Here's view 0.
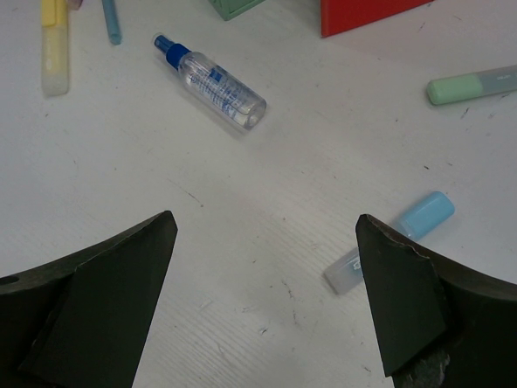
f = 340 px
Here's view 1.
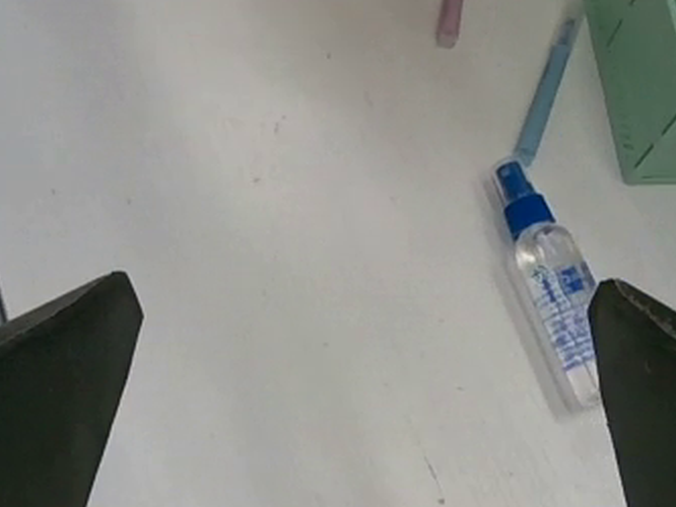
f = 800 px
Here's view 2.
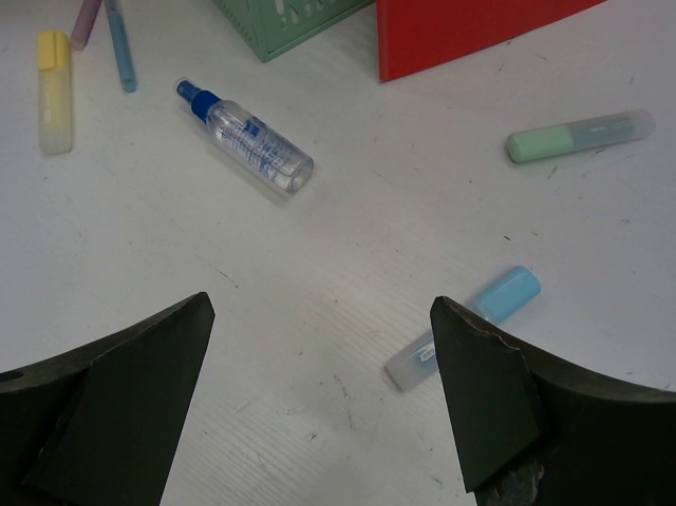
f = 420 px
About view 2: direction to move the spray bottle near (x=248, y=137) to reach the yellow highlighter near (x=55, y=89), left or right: left
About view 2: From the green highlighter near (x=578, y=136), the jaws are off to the left as seen in the photo.
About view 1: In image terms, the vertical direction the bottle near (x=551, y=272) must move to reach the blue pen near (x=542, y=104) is up.
